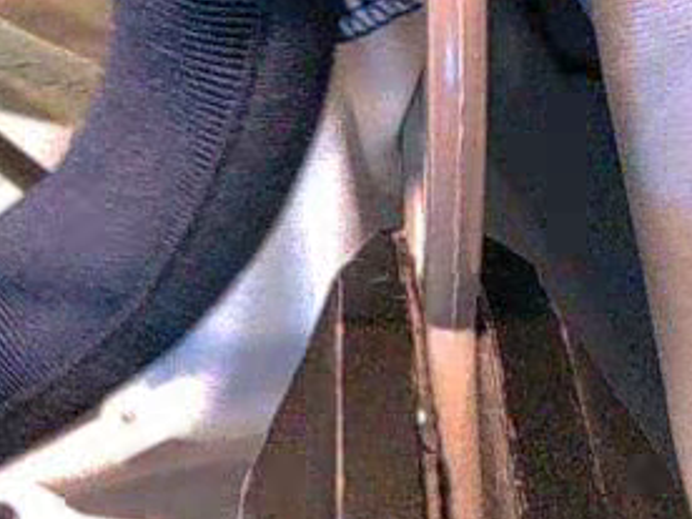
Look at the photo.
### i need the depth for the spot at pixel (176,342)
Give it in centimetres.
11.3

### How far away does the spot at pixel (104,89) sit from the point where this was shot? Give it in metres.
0.112

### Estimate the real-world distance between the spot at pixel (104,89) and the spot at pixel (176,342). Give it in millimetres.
29

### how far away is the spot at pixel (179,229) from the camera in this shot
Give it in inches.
4.4

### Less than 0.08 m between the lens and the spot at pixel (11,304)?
no

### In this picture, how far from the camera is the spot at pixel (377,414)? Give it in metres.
0.076

